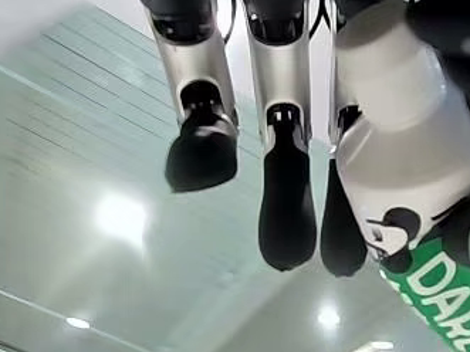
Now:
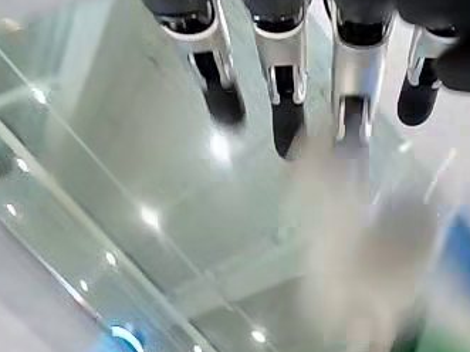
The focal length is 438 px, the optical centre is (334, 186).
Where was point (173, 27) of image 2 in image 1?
on the gripper
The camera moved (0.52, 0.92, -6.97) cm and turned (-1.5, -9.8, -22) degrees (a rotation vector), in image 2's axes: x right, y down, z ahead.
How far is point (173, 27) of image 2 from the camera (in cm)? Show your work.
In image 1: it moves with the camera, so can't triangulate
Estimated depth ≈ 11.9 cm
